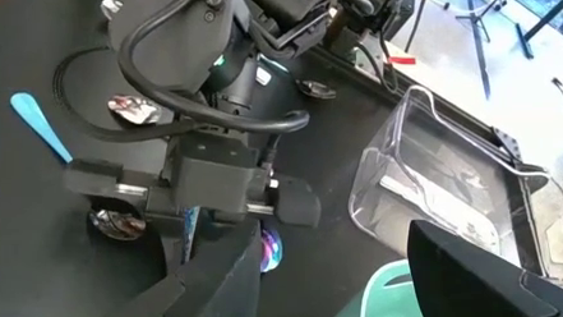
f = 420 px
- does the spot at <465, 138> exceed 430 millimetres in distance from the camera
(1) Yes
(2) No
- (1) Yes
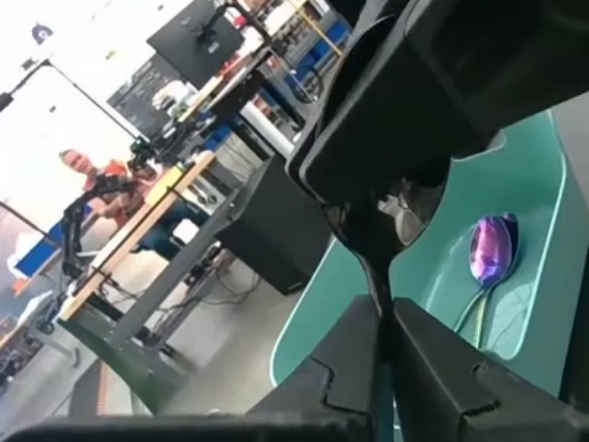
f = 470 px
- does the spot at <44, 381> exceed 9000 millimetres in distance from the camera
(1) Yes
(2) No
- (2) No
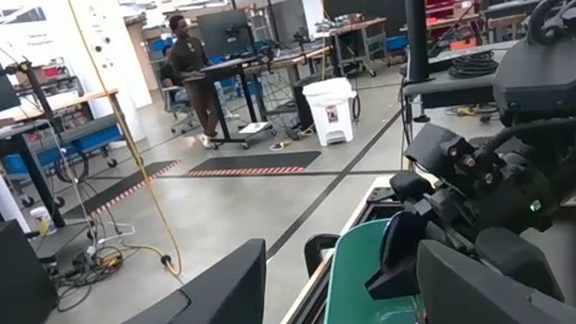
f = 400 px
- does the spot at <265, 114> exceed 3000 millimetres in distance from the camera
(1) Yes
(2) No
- (1) Yes
